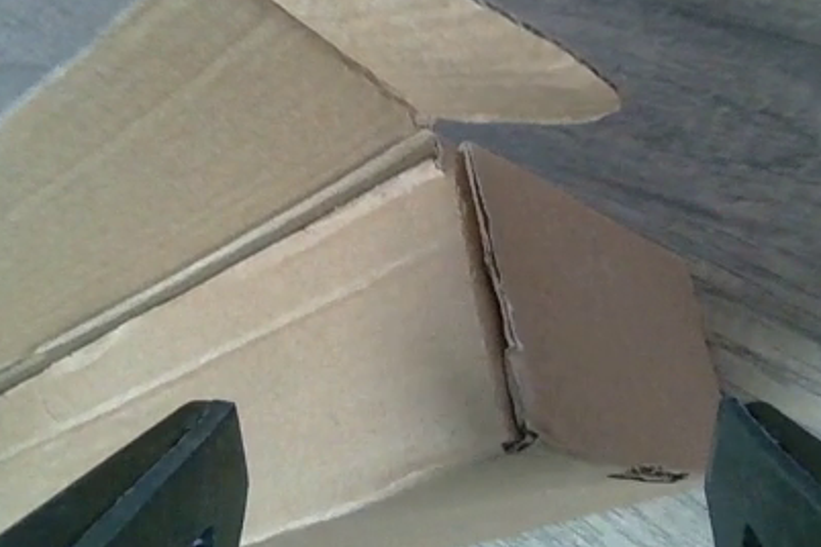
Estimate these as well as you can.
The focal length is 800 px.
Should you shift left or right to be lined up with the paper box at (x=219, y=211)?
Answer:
Left for the paper box at (x=219, y=211).
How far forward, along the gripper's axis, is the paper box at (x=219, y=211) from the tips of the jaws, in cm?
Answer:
Roughly 5.0 centimetres ahead of the tips.
